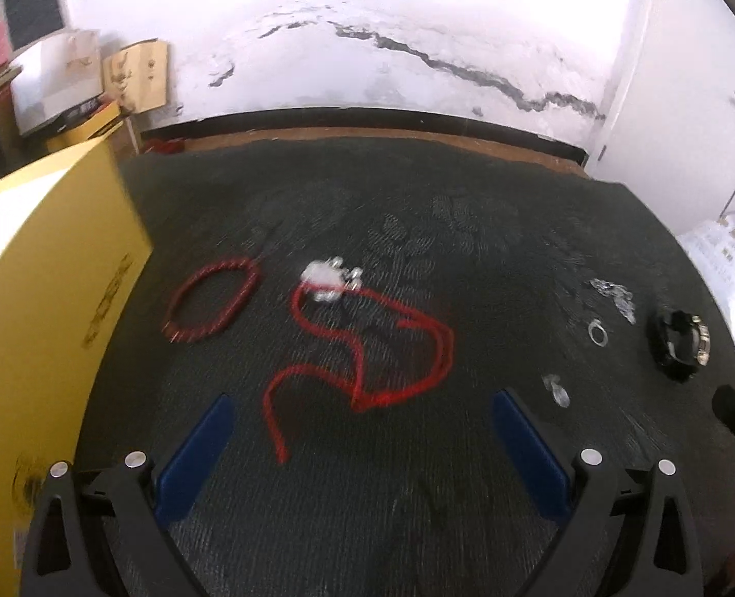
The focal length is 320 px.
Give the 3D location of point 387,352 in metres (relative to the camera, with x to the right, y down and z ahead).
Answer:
(0.011, 0.031, 0.178)

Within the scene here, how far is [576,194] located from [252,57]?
137.6 centimetres

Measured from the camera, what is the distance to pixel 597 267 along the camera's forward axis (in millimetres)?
243

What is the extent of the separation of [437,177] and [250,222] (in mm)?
185

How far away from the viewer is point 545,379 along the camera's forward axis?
0.566 feet

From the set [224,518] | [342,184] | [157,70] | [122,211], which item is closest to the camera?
[224,518]

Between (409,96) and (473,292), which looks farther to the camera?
(409,96)

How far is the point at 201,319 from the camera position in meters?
0.180

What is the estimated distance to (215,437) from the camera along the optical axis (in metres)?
0.090

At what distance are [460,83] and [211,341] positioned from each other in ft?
5.046

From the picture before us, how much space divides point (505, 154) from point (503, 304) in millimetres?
1466

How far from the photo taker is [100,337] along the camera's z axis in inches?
5.83

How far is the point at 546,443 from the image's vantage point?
0.238 ft

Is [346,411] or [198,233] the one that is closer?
[346,411]

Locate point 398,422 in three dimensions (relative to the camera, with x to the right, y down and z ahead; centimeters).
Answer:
(1.6, 6.4, 15.4)

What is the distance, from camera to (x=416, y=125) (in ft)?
4.435

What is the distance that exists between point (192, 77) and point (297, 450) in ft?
5.226

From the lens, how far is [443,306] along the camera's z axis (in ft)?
0.659

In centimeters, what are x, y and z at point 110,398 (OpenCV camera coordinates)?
(-15.8, 6.1, 13.9)

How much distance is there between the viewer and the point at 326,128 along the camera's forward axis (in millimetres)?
1322

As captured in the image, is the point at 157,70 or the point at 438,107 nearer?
the point at 157,70

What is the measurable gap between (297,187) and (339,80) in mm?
1247

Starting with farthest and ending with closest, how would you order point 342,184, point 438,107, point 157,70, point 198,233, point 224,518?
point 438,107 > point 157,70 > point 342,184 > point 198,233 > point 224,518
